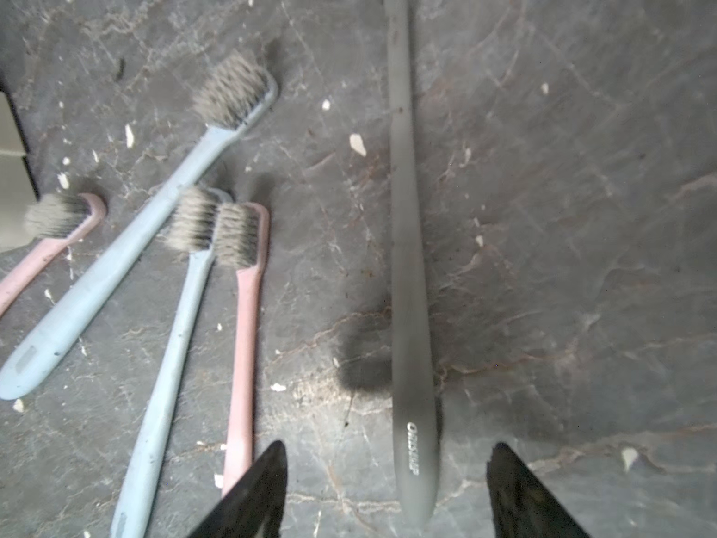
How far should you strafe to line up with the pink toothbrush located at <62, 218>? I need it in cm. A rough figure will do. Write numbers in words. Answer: left twelve centimetres
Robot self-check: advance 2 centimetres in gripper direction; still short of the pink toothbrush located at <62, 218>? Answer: yep
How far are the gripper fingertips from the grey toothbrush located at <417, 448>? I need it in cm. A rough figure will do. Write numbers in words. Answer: two centimetres
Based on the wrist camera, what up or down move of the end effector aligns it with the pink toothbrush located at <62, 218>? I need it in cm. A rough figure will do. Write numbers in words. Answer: up six centimetres
